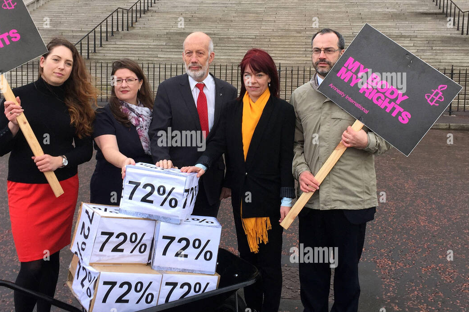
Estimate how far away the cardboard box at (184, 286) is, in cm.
338.2
